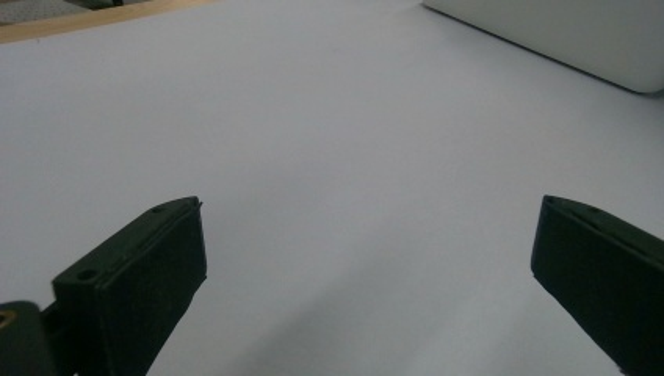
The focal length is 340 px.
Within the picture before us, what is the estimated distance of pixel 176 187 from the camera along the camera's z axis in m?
0.191

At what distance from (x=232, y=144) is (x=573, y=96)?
28.9 cm

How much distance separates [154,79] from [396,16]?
0.268 m

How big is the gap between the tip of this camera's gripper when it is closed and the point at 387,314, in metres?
0.063

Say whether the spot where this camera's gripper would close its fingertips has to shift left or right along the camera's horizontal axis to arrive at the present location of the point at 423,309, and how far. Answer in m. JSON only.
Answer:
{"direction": "right", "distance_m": 0.032}

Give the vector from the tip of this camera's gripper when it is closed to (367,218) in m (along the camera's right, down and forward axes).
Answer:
(0.009, 0.009, 0.073)

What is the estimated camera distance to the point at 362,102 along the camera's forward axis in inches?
10.32

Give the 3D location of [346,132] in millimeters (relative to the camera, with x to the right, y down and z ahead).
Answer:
(10, -39, 236)

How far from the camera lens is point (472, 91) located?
286 mm

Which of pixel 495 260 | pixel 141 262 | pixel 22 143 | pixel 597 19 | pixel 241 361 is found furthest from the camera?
pixel 597 19

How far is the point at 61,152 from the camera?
0.668 ft

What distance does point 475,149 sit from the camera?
234mm

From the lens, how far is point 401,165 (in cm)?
21.8

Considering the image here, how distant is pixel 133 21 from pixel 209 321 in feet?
1.060

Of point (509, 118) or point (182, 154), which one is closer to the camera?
point (182, 154)

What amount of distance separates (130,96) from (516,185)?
0.273 metres

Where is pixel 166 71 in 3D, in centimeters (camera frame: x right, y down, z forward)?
(-13.4, -9.4, 27.3)

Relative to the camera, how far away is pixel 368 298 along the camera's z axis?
0.155 m

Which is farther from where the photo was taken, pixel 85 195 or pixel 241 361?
pixel 85 195

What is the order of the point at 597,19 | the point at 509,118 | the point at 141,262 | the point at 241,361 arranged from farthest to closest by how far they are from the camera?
the point at 597,19, the point at 509,118, the point at 241,361, the point at 141,262

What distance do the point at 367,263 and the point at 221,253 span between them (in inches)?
2.80

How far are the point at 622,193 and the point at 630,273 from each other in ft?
0.649

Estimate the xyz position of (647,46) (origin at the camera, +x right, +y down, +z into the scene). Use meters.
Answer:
(0.260, -0.117, 0.279)

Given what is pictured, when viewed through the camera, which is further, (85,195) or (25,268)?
(85,195)

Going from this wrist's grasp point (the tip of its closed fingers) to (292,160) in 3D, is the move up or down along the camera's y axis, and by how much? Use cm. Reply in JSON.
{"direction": "up", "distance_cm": 2.5}

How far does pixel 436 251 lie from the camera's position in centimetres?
17.5

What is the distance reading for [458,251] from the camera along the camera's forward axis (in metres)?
0.176
